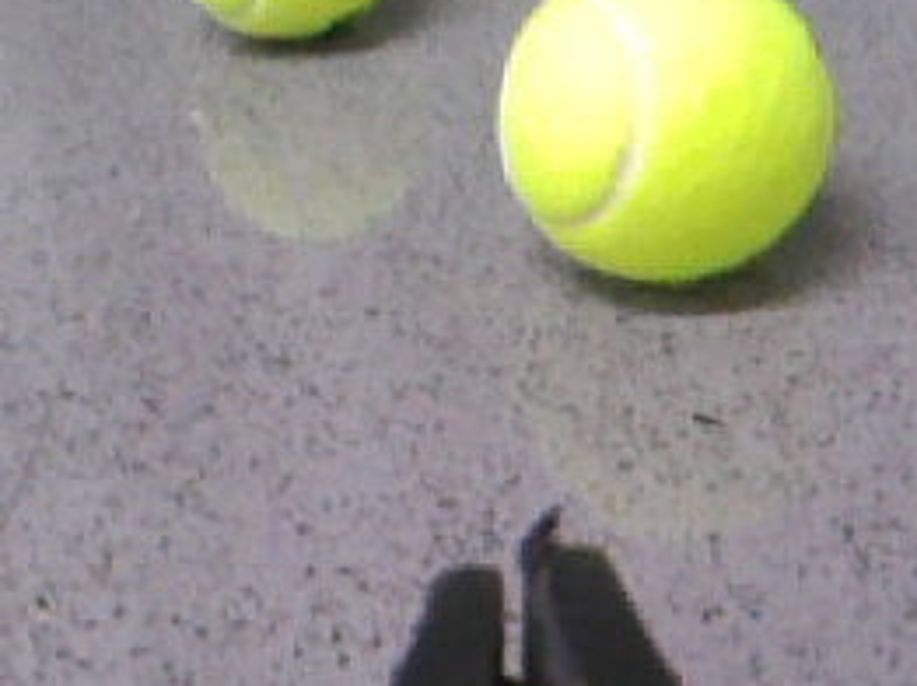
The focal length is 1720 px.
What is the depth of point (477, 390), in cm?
32.2
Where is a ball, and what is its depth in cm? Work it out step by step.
Location: (663, 106)
Opposite edges: (498, 117), (834, 117)
Span in the image = 834 − 498 = 336 px
Actual span ≈ 6.6 cm
Distance = focal length × actual span ÷ span in the image = 1720 × 6.6 ÷ 336 = 33.8 cm
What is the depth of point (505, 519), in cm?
28.5
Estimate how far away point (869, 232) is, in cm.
36.5
